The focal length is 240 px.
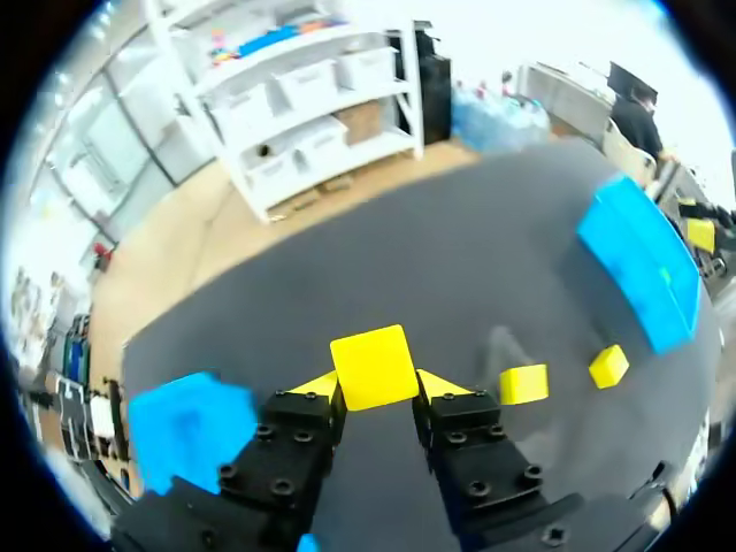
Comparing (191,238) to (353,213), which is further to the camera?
(191,238)

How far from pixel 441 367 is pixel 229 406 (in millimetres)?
194

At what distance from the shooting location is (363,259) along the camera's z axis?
0.266m

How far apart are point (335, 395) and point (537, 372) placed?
0.540 feet

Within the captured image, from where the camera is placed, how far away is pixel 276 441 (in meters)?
0.065

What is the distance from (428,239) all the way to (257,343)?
0.223 meters

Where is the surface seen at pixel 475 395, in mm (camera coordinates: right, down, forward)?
(40, 48, 88)

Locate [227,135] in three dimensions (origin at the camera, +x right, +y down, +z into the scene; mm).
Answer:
(-784, -754, 896)

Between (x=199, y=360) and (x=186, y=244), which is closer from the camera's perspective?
(x=199, y=360)

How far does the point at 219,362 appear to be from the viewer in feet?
0.734

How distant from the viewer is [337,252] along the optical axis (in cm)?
27.5

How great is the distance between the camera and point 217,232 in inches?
54.71

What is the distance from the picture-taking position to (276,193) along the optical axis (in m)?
1.263

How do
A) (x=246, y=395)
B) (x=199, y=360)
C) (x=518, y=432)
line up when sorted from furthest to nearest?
1. (x=199, y=360)
2. (x=246, y=395)
3. (x=518, y=432)

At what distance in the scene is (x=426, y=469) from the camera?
15.9cm

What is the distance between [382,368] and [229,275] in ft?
0.890

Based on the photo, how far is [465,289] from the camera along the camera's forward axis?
0.771ft

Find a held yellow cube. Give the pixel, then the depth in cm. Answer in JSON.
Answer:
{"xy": [374, 366], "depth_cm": 10.6}
